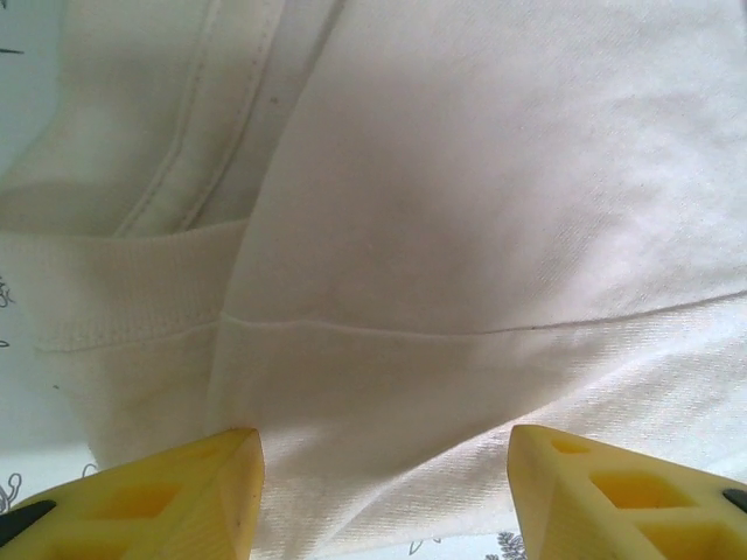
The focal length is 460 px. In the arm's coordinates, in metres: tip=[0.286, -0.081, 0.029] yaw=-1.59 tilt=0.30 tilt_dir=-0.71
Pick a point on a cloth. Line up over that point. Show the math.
Cloth: pixel (475, 230)
Going straight down, the gripper lands at: (379, 426)
Error right in the image ≈ 0.024 m
Error up in the image ≈ 0.042 m
Image right, in the arm's axes = (cos(yaw), sin(yaw)) = (cos(-1.59), sin(-1.59)) = (-0.019, -1.000)
Image up, in the arm's axes = (-sin(yaw), cos(yaw)) = (1.000, -0.019)
Move = error right × image right + error up × image up = 0.024 × (-0.019, -1.000) + 0.042 × (1.000, -0.019) = (0.042, -0.025) m
Target = tip + move = (0.286, -0.081) + (0.042, -0.025) = (0.328, -0.106) m
Distance to move = √(0.042² + (-0.025)²) = 0.049 m
Lined up before moving (within 0.02 m)? 0.049 ≥ 0.02, so no
